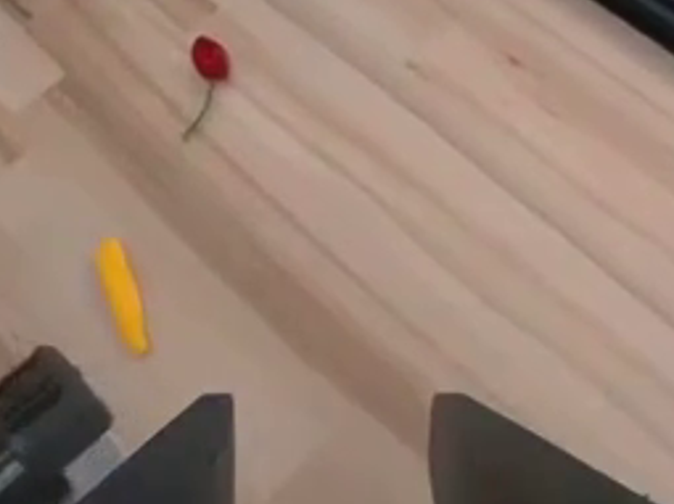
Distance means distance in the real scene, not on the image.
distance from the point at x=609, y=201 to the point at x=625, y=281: 5 centimeters
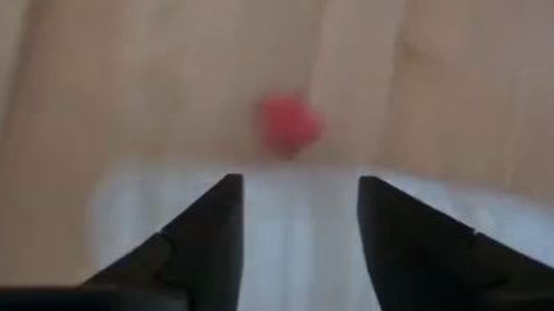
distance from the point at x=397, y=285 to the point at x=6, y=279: 19 centimeters
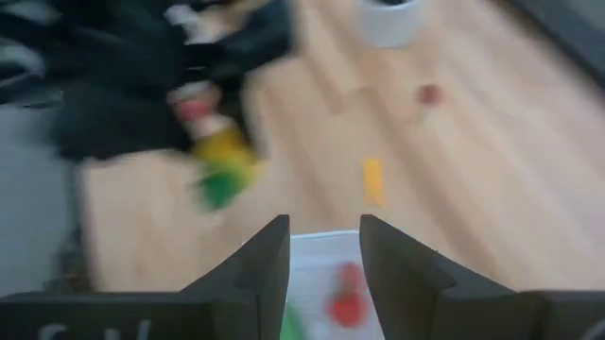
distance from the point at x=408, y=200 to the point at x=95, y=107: 35 centimeters
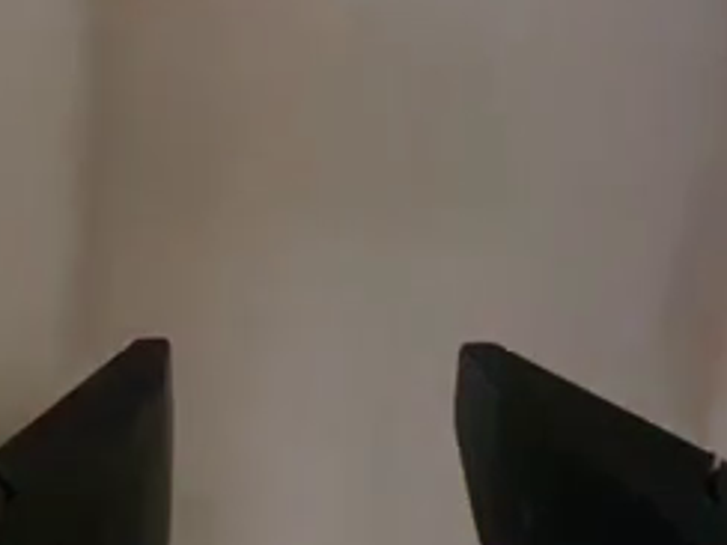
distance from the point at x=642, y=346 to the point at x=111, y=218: 12 centimeters
